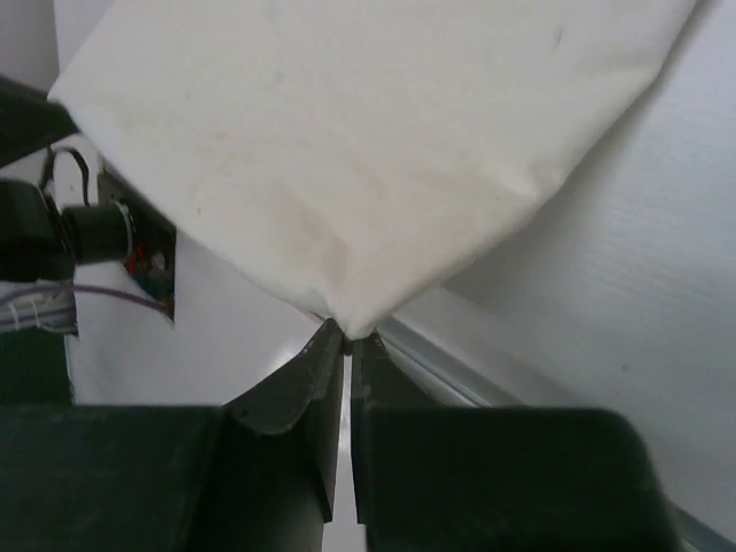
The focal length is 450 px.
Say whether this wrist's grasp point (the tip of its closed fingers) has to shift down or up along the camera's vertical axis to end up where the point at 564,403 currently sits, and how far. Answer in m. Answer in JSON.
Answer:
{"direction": "down", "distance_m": 0.034}

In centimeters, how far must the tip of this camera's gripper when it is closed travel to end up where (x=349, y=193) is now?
6.5

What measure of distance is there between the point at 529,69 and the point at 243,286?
0.823ft

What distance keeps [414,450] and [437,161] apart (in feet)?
0.487

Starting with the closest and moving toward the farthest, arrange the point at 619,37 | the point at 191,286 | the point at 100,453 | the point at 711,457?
the point at 100,453
the point at 619,37
the point at 711,457
the point at 191,286

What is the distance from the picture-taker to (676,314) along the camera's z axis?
0.503 feet

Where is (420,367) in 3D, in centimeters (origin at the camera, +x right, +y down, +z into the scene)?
(2.8, 4.5, 24.0)

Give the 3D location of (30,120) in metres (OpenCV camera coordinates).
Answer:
(-0.195, -0.094, 0.257)

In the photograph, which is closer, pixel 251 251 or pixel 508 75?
pixel 508 75

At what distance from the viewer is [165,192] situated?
239 millimetres

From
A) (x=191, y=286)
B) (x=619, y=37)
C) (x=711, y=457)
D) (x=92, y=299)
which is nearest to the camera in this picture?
(x=619, y=37)

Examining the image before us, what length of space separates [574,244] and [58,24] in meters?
0.605

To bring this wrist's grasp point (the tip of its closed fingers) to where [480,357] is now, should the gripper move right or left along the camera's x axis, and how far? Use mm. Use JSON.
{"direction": "right", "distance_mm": 59}

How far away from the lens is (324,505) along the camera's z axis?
0.095 meters

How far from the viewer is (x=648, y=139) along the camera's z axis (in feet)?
0.486

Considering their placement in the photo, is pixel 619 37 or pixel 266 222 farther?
pixel 266 222

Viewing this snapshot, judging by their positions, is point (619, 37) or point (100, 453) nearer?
point (100, 453)

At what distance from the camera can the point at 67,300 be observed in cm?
69.7

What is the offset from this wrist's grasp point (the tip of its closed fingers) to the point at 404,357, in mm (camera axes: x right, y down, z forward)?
(26, 24, 97)

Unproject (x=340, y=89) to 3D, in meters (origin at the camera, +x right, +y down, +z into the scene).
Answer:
(-0.012, -0.086, 0.199)

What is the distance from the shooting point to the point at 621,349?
6.62 inches

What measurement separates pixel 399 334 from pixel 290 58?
0.493ft

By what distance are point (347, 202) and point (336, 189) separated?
1.1 cm

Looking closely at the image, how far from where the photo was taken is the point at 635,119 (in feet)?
0.489

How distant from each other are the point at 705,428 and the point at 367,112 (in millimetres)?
174

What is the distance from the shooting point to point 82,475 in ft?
0.104

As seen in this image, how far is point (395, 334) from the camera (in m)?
0.248
